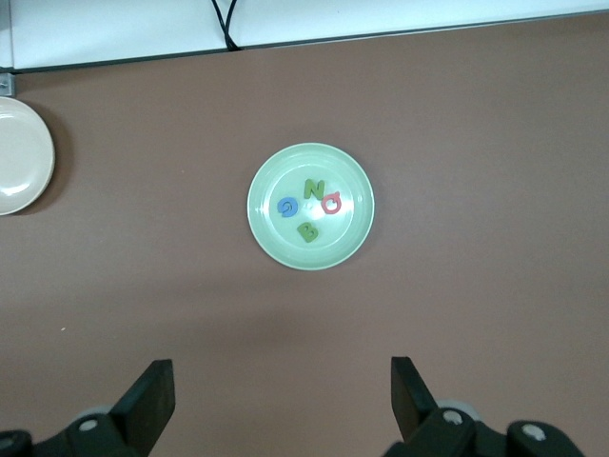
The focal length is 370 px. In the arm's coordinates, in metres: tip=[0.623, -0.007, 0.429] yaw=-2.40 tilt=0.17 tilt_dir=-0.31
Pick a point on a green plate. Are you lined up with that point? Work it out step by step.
Green plate: at (309, 197)
Going straight down, the gripper lands at: (320, 274)
Error right in the picture ≈ -0.015 m
Error up in the picture ≈ 0.124 m
Picture right, in the arm's axes = (cos(yaw), sin(yaw)) = (cos(-2.40), sin(-2.40)) = (-0.737, -0.675)
Picture up, in the arm's axes = (-sin(yaw), cos(yaw)) = (0.675, -0.737)
Move = error right × picture right + error up × picture up = -0.015 × (-0.737, -0.675) + 0.124 × (0.675, -0.737) = (0.095, -0.081) m
New position = tip + move = (0.623, -0.007) + (0.095, -0.081) = (0.718, -0.088) m
Length of the move = √(0.095² + (-0.081)²) = 0.125 m
Lined up (within 0.02 m)? 0.125 ≥ 0.02, so no
